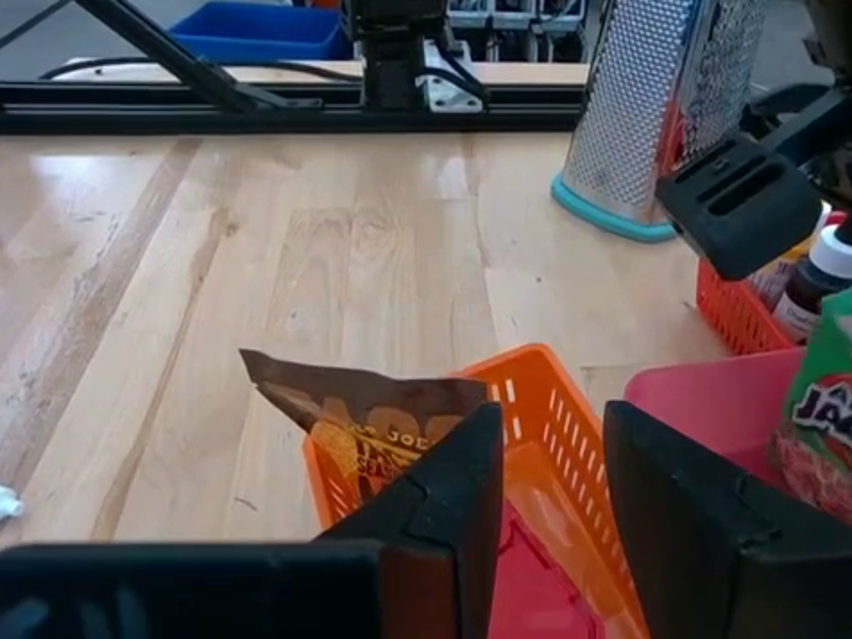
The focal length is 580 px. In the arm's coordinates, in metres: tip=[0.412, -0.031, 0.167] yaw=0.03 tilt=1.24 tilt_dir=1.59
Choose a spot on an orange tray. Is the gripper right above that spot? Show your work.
Orange tray: pixel (550, 446)
Spot straight below the gripper: (522, 618)
Error right in the picture ≈ 0.021 m
Error up in the picture ≈ 0.104 m
Picture right, in the arm's axes = (cos(yaw), sin(yaw)) = (cos(0.03), sin(0.03)) = (1.000, 0.030)
Picture up, in the arm's axes = (-sin(yaw), cos(yaw)) = (-0.030, 1.000)
Move = error right * picture right + error up * picture up = 0.021 * (1.000, 0.030) + 0.104 * (-0.030, 1.000) = (0.018, 0.105) m
Goal = tip + move = (0.412, -0.031) + (0.018, 0.105) = (0.430, 0.074) m
Length of the move = sqrt(0.018^2 + 0.105^2) = 0.107 m
Lined up (within 0.02 m)? 0.107 >= 0.02, so no
